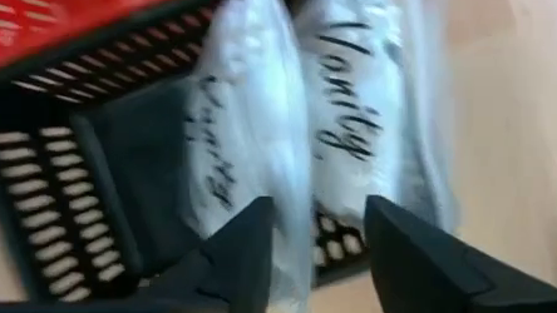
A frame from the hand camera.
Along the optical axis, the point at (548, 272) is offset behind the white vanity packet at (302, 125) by 8.0 centimetres.
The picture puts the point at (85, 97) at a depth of 18.2 centimetres.
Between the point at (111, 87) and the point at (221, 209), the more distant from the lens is the point at (111, 87).
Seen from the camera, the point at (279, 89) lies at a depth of 11.0 centimetres.
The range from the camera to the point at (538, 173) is 18.7 centimetres.
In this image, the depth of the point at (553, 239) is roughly 18.9 centimetres.
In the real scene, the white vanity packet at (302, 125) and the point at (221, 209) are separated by 3.7 centimetres, point to point.
